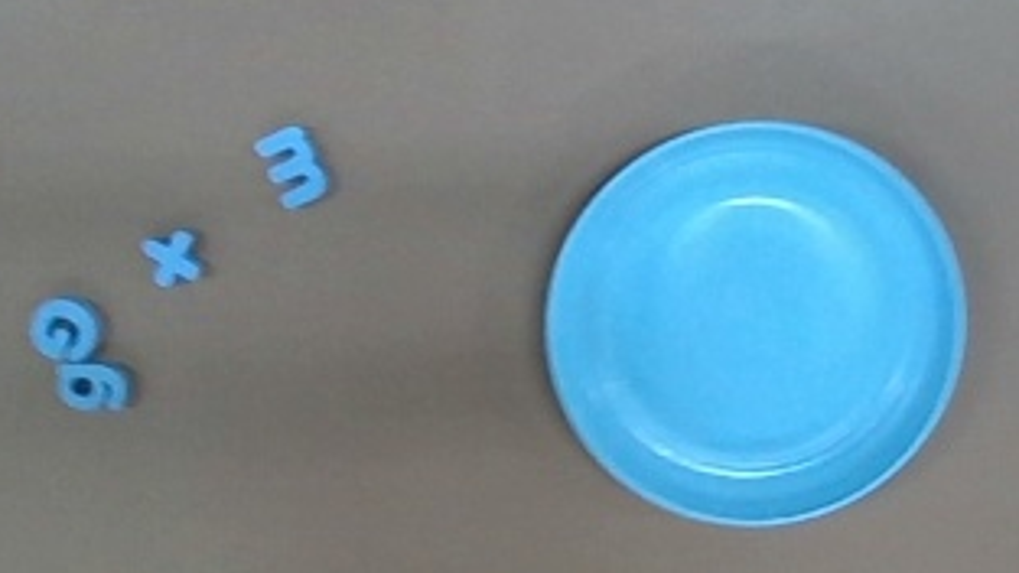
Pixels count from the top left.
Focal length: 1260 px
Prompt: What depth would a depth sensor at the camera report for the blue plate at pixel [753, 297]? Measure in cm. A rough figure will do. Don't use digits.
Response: Sixty-two centimetres.

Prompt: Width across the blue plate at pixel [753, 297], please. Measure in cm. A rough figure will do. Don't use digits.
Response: Twenty centimetres.

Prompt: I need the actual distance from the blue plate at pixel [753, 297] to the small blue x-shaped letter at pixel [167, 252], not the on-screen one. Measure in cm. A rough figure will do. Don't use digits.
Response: Twenty-nine centimetres.

